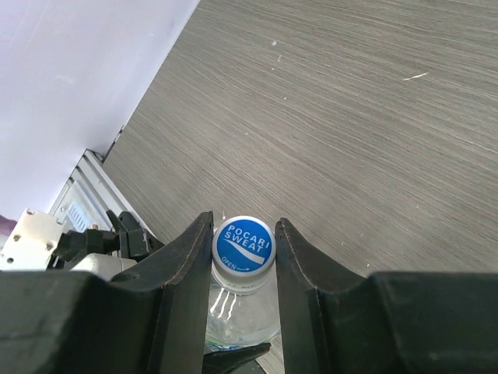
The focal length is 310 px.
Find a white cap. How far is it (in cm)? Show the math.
Pixel: (244, 249)
Edges: (244, 216), (244, 292)
Apparent size = 292 - 216 = 76 px
Real size ≈ 3.3 cm
Distance from the camera = focal length * real size / apparent size = 310 * 3.3 / 76 = 13.5 cm
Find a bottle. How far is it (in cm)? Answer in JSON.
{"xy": [243, 312], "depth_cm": 15.4}
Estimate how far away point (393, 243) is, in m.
0.311
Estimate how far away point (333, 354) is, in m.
0.057
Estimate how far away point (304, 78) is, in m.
0.408
